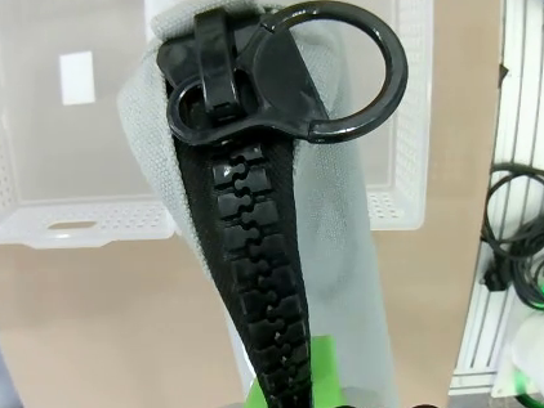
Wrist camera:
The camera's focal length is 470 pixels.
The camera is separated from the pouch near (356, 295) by 168 mm.
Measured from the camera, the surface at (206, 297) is 498 mm away.
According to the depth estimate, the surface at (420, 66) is 348 mm from the camera.
